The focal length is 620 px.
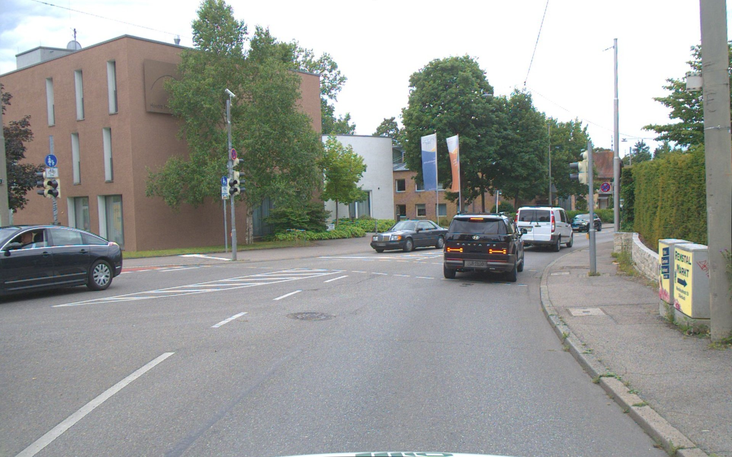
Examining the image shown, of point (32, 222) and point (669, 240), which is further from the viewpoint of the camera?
point (32, 222)

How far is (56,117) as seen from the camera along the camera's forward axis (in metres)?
32.9

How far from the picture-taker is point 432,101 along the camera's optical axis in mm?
48672

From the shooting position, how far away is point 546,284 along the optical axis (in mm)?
15189

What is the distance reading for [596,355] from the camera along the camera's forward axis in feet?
23.1

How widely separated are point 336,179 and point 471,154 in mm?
16140

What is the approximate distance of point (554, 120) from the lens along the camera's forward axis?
66824 millimetres

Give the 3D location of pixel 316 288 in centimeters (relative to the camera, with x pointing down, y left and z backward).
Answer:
(137, 125, -1379)

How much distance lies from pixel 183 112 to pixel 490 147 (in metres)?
28.3

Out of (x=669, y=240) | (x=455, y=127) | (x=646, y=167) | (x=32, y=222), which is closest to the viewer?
(x=669, y=240)

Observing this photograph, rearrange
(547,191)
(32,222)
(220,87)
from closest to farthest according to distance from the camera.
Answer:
(220,87) → (32,222) → (547,191)

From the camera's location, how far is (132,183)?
2995 centimetres

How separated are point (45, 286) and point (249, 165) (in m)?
16.7

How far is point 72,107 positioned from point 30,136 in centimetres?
395

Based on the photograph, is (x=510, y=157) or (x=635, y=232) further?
(x=510, y=157)

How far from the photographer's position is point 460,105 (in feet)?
159

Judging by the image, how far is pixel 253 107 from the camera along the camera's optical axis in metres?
29.4

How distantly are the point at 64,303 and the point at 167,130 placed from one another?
68.4ft

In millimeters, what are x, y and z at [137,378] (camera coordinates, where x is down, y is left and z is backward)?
(1459, 2337, -6120)

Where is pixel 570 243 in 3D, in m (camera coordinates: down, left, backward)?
(0.87, -9.63, -29.88)

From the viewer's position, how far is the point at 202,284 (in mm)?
15054

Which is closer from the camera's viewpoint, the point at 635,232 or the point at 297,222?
the point at 635,232

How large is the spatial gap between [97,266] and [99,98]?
67.0 feet
